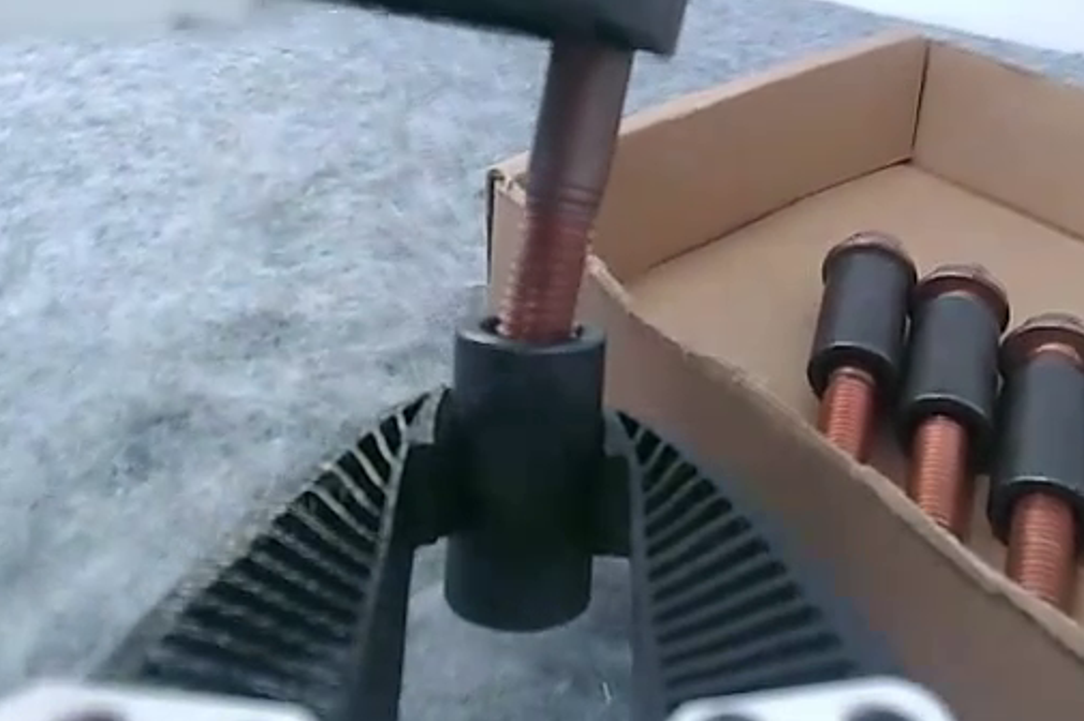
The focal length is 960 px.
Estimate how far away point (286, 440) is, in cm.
18.5
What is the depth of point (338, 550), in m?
0.089
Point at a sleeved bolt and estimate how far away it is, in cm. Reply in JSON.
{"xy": [868, 271], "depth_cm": 21.2}
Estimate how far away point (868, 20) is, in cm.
41.1
